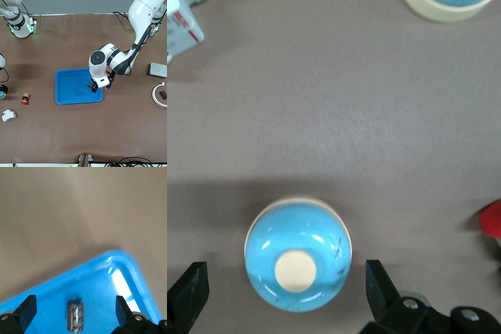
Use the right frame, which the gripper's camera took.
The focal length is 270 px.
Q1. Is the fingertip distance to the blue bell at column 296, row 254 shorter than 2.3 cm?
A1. nope

